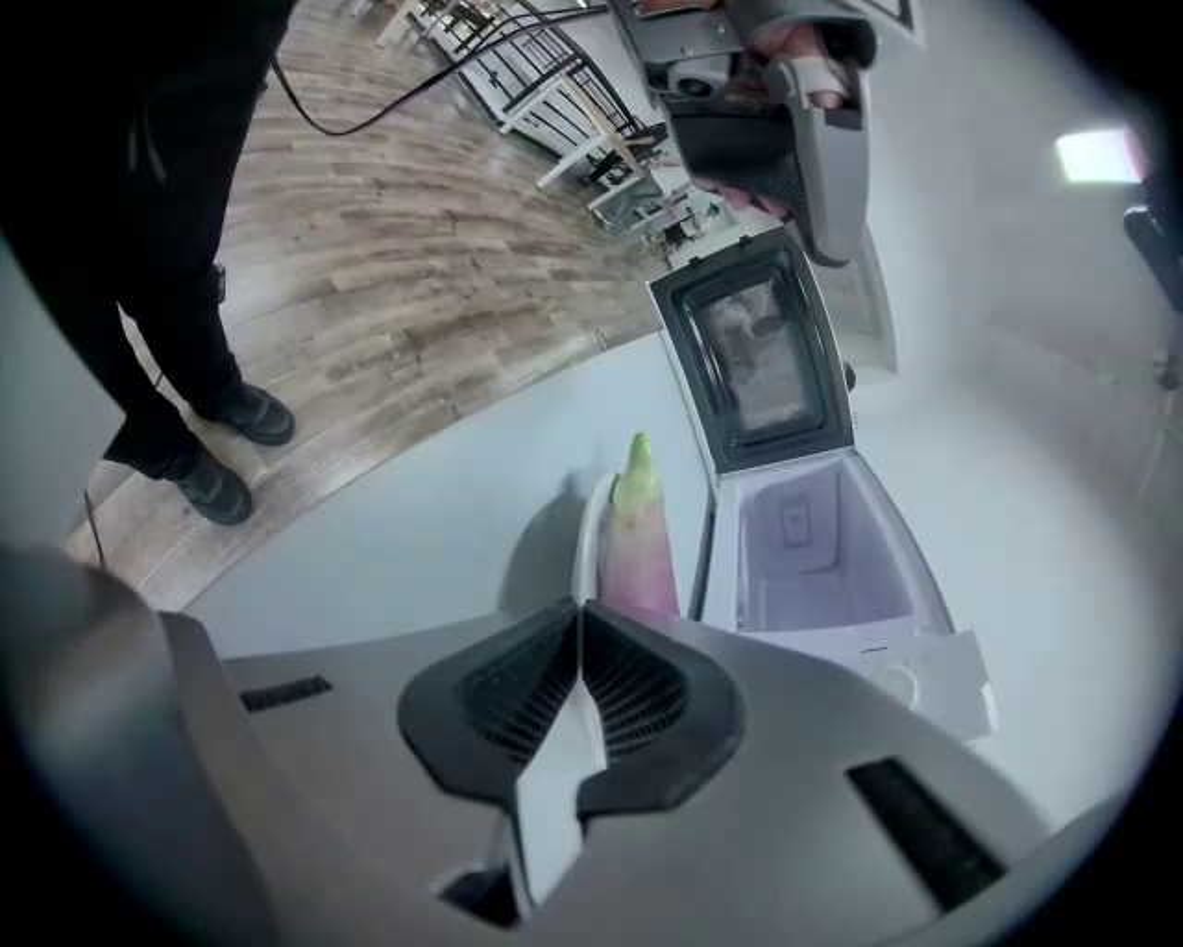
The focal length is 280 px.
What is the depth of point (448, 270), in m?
1.02
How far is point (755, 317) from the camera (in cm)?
36.5
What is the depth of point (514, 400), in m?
0.14
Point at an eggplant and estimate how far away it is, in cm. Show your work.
Location: (636, 539)
Opposite edges: (601, 524), (666, 524)
Size in the image = 666 - 601 = 65 px
Physical size ≈ 3.2 cm
Distance = focal length * physical size / size in the image = 280 * 3.2 / 65 = 13.8 cm
